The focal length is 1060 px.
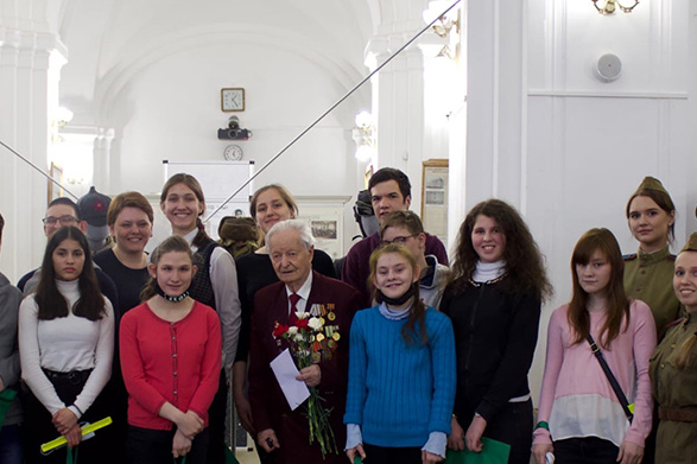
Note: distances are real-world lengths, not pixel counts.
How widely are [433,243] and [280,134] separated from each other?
61.0ft

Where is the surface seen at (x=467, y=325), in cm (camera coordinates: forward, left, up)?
(393, -44, -35)

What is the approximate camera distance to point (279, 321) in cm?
411

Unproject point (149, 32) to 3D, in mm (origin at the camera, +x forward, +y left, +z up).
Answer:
(21159, 3953, 3922)

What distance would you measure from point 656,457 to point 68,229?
2361 mm

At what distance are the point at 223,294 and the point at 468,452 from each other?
1.25 meters

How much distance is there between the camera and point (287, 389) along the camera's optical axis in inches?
157

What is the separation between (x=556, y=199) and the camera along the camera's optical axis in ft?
20.5

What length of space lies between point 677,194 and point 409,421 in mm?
3170

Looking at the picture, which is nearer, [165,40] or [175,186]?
[175,186]

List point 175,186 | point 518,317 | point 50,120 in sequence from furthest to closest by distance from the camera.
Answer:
point 50,120, point 175,186, point 518,317

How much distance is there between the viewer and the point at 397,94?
12.1 meters

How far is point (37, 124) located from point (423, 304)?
337 inches

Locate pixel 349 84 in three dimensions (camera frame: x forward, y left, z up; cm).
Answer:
(2318, -1, 315)

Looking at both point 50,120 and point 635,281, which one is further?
point 50,120

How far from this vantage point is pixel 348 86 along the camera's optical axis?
23.2 meters

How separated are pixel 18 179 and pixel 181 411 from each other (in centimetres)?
786

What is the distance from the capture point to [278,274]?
415 centimetres

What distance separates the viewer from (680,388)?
3556 millimetres

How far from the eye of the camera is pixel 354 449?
3.87 meters

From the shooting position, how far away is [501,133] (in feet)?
20.6

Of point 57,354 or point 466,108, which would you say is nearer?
point 57,354

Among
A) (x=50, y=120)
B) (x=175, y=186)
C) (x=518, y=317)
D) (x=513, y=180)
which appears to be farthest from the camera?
(x=50, y=120)
